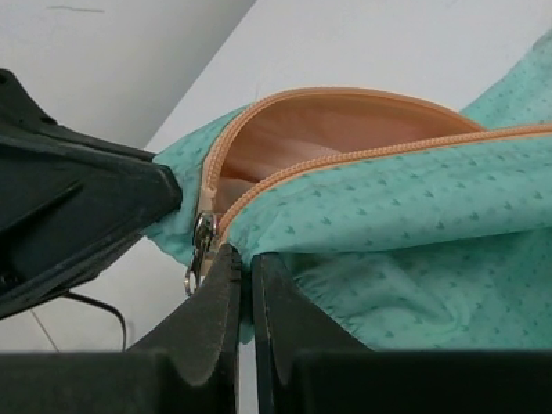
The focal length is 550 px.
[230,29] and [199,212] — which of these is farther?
[230,29]

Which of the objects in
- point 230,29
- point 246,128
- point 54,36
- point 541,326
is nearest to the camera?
point 246,128

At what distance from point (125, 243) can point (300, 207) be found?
6.9cm

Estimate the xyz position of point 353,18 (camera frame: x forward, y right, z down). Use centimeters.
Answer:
(57.7, 8.3, -20.3)

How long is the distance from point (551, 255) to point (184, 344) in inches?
7.53

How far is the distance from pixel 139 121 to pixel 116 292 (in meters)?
0.307

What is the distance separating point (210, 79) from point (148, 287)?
311mm

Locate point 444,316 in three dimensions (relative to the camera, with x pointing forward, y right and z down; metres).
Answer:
(0.175, 0.053, 0.034)

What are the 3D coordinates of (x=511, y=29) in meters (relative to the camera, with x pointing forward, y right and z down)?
(0.422, 0.184, -0.139)

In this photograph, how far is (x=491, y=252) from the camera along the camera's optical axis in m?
0.195

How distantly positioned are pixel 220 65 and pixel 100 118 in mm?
185

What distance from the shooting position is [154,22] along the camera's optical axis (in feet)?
2.491

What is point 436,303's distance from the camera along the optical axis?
173 mm

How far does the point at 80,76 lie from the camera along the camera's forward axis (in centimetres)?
71.8

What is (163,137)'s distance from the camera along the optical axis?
70.1 cm

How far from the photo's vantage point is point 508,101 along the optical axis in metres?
0.366

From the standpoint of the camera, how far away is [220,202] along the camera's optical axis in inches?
6.55

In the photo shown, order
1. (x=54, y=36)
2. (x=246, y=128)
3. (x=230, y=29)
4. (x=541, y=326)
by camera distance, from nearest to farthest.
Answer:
(x=246, y=128) < (x=541, y=326) < (x=54, y=36) < (x=230, y=29)

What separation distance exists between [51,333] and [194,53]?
44.1cm

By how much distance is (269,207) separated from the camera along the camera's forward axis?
0.152 m

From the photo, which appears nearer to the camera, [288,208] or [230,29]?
[288,208]

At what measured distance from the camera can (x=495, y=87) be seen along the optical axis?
38.0 cm

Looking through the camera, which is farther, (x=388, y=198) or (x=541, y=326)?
(x=541, y=326)
